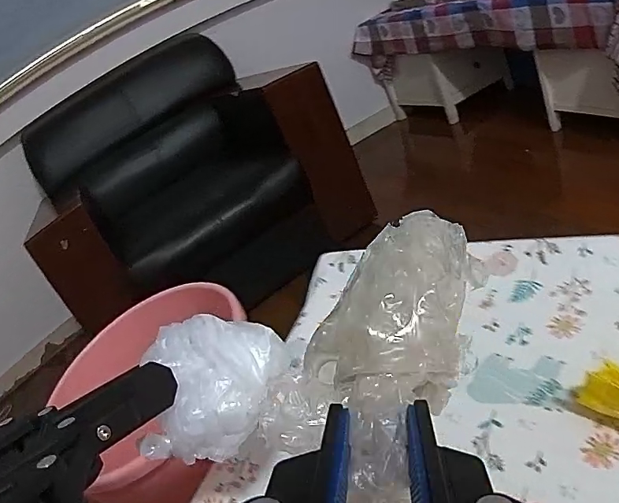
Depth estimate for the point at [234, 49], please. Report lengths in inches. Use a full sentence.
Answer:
The camera is separated from the point at [234, 49] by 73.8 inches.
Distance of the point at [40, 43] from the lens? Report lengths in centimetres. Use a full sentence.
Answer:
The z-distance from the camera to the point at [40, 43] is 150.8 centimetres.
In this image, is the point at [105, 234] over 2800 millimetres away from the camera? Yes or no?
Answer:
No
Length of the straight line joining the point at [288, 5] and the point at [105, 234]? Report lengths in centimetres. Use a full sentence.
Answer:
The distance of the point at [288, 5] from the point at [105, 234] is about 130.4 centimetres.
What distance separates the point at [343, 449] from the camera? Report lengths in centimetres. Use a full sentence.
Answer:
The distance between the lens and the point at [343, 449] is 9.8 centimetres.
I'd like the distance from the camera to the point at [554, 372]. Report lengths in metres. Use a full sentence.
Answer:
The camera sees the point at [554, 372] at a depth of 0.250 metres.
